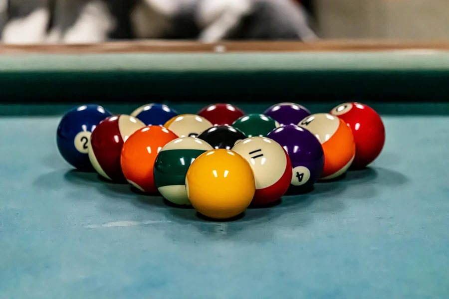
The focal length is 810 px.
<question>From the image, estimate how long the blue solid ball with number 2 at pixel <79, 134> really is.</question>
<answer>5.9 cm.</answer>
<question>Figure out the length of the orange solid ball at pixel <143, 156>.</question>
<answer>5.4 cm.</answer>
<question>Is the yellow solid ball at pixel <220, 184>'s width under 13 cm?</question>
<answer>Yes.</answer>
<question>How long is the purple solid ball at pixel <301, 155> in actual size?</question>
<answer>5.6 cm.</answer>
